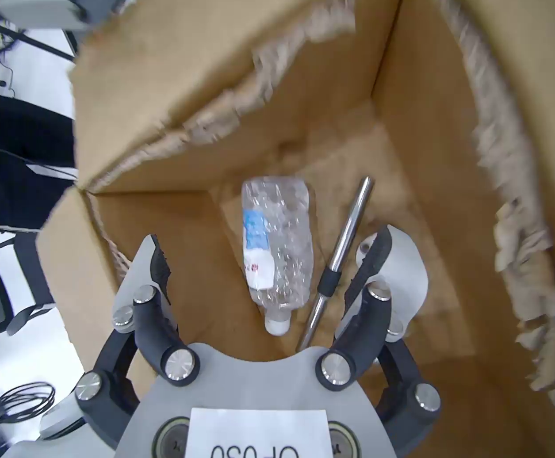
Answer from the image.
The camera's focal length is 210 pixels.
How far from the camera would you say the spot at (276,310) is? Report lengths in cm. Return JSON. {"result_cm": 23.1}
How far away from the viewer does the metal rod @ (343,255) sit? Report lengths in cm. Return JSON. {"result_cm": 23.1}
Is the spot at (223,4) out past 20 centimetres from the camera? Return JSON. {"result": false}
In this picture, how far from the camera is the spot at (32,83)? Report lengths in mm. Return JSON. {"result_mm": 1251}
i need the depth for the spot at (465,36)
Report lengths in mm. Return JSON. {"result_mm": 69}
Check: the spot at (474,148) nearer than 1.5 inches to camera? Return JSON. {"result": false}
